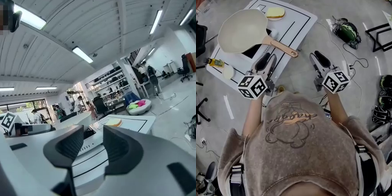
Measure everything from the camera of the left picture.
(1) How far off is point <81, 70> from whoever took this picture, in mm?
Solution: The camera is 3463mm from point <81, 70>.
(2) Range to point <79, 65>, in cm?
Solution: Around 296.5cm.
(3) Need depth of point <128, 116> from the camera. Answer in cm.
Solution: Point <128, 116> sits about 57.4cm away.
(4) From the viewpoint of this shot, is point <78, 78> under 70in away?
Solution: No.
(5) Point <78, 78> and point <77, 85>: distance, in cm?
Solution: Somewhere around 52.7cm.
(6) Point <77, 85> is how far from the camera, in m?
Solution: Looks like 4.332m.
